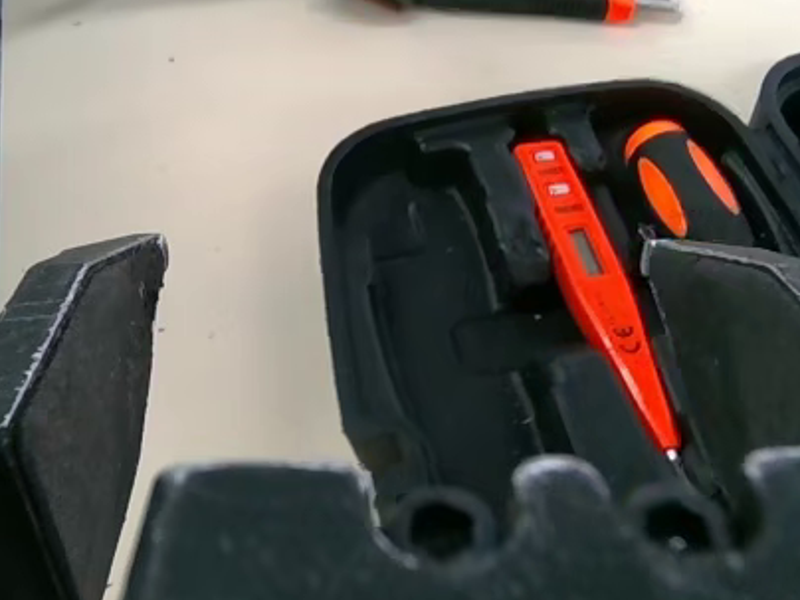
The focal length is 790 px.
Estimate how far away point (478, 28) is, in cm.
31.6
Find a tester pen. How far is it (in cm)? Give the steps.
Location: (591, 294)
Edge pixels: (569, 310), (631, 280)
Apparent size = √((631 - 569)² + (310 - 280)²) = 69 px
Real size ≈ 1.9 cm
Depth = focal length × real size / apparent size = 790 × 1.9 / 69 = 21.8 cm
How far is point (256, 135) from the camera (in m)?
0.284
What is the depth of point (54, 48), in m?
0.315
